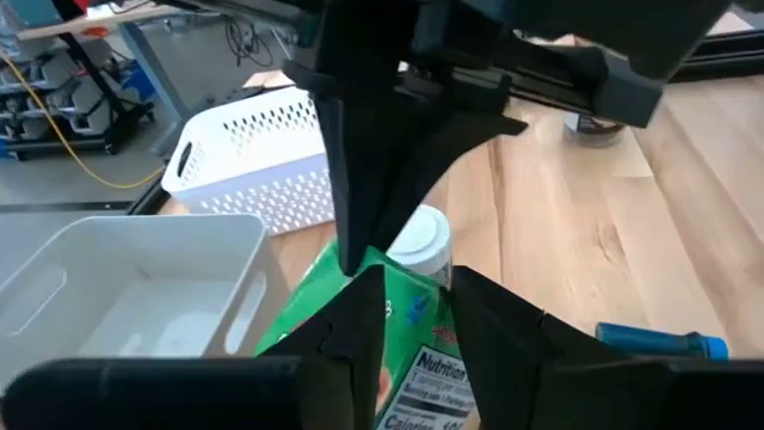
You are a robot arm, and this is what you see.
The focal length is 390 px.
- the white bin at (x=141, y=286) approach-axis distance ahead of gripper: 23 centimetres
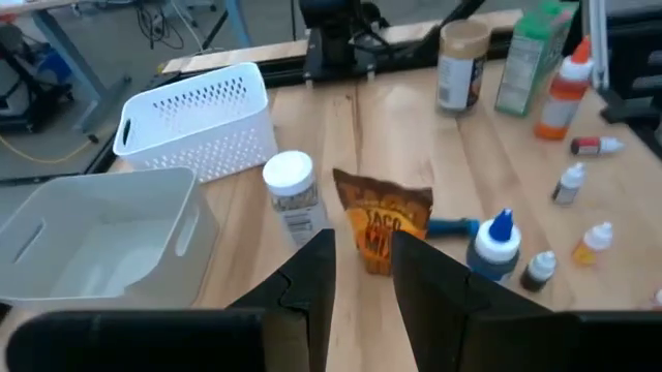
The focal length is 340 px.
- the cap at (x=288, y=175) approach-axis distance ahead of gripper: 18 centimetres
